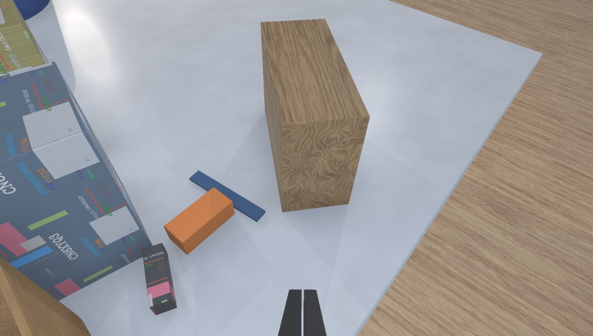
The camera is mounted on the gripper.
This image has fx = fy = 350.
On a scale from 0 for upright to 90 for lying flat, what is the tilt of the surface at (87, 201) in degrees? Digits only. 0
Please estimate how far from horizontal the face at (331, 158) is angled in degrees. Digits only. 90
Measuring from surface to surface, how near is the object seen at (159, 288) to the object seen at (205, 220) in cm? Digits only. 1.0
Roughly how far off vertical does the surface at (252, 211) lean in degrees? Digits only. 90
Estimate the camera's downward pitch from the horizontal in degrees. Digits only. 49
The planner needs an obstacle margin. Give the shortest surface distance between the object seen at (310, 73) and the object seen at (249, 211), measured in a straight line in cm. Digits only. 1.6
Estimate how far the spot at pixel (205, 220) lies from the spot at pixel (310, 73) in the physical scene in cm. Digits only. 15.9
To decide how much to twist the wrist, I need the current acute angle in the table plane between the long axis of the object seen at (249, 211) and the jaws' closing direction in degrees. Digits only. 33
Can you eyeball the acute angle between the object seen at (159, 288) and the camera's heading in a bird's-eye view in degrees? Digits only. 24
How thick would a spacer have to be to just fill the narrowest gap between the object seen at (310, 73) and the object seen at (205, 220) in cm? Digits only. 4.6
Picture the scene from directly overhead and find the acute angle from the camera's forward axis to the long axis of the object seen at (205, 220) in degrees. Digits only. 38
